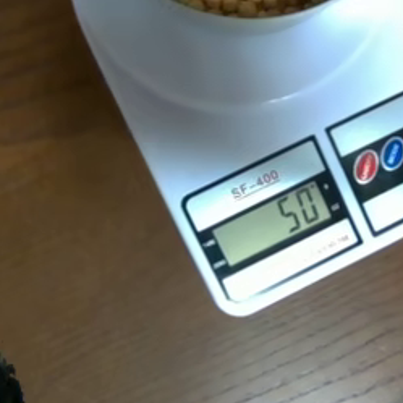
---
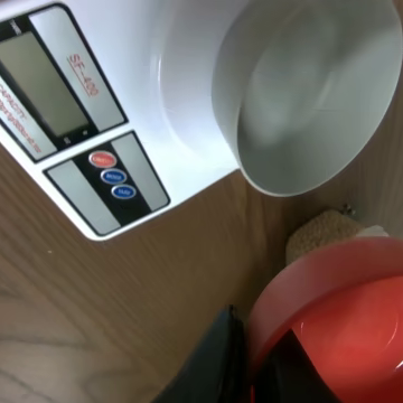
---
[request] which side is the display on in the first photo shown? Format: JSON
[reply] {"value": "right"}
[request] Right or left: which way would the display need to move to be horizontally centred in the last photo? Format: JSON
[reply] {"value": "right"}
